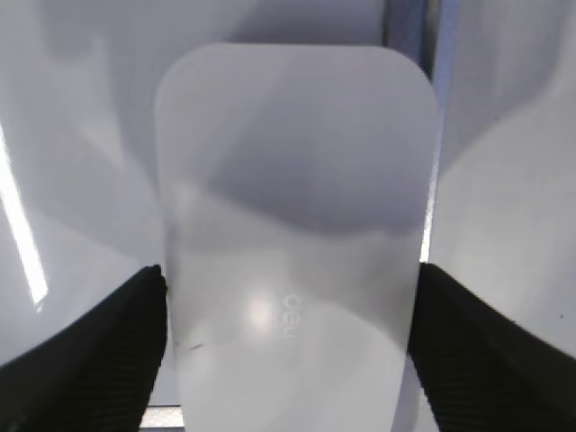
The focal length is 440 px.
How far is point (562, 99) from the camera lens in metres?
0.133

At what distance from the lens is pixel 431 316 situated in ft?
0.340

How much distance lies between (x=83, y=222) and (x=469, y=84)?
126mm

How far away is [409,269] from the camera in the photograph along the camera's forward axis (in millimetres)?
106

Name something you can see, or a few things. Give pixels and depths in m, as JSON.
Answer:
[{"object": "white eraser", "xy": [292, 226], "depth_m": 0.100}]

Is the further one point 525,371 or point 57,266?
point 57,266

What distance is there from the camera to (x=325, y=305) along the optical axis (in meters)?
0.108

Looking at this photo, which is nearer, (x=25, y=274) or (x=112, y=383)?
(x=112, y=383)

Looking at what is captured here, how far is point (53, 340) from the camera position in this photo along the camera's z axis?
3.22 inches

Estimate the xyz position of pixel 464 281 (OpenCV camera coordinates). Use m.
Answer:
(0.063, 0.030, 0.160)

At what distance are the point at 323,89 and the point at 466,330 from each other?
5.6 cm

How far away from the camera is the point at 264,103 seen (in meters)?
0.093

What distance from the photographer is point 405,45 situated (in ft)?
0.391

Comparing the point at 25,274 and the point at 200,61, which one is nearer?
the point at 200,61

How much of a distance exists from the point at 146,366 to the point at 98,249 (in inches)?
2.17

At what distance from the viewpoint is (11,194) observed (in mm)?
137

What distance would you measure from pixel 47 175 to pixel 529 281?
16.6cm

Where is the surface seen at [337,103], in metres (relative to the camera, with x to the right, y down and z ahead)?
(0.010, -0.020, 0.093)
